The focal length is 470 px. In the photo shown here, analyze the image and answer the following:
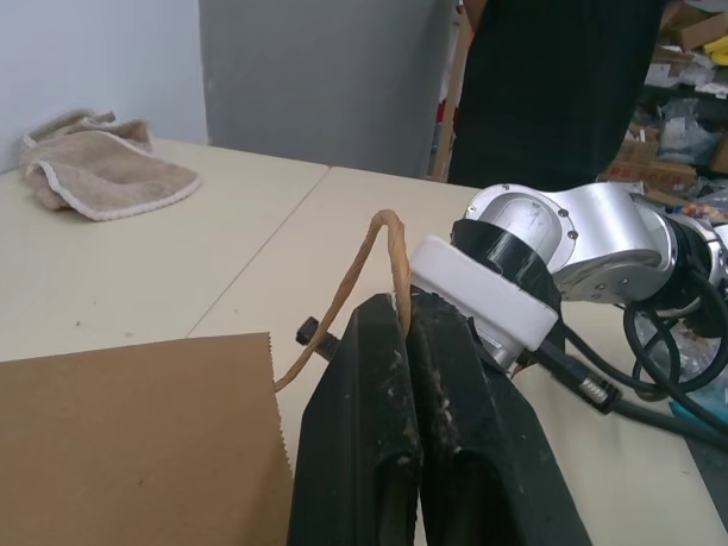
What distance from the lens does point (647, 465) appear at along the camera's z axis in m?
0.324

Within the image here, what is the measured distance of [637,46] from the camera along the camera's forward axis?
2.847 ft

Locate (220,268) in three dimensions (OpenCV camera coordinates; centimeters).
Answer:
(-14.7, -0.5, 48.5)

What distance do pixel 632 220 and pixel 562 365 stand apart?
3.69 inches

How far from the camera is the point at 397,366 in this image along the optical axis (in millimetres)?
65

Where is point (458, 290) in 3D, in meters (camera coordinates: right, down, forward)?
(0.036, 0.007, 0.179)

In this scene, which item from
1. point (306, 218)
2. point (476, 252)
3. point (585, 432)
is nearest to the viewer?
point (476, 252)

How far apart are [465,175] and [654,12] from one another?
44.7 cm

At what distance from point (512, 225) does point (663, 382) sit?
0.475ft

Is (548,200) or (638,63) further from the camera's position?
(638,63)

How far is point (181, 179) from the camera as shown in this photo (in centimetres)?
64.8

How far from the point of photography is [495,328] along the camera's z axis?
0.577ft

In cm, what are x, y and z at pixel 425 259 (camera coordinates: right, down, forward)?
(2.4, -0.5, 18.6)

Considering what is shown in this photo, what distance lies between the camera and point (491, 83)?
2.945ft

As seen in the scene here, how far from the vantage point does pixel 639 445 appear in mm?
338

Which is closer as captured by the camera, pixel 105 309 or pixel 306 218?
pixel 105 309

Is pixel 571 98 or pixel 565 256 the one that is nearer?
pixel 565 256

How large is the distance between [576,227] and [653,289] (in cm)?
6.5

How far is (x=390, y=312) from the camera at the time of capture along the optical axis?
0.078m

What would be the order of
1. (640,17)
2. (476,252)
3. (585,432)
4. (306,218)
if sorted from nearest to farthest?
(476,252) < (585,432) < (306,218) < (640,17)

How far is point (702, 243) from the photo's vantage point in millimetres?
258

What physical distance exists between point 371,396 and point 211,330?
0.366 m

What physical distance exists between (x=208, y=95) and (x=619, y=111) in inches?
34.12
